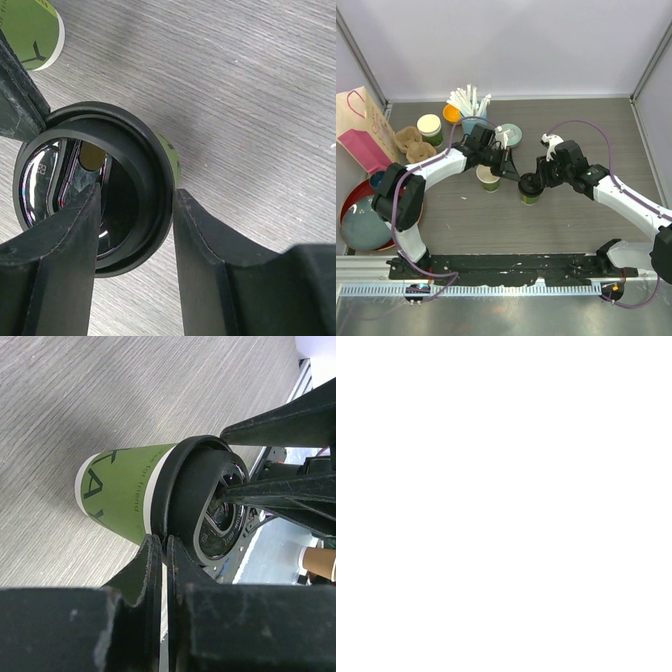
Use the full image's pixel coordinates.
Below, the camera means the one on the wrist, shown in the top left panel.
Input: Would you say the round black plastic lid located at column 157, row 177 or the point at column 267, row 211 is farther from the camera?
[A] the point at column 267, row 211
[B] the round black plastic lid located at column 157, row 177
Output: A
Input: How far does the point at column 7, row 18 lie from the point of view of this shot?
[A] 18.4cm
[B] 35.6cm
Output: A
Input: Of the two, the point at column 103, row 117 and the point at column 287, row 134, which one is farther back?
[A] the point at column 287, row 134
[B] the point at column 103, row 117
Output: A
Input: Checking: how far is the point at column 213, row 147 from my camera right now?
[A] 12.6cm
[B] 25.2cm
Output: B
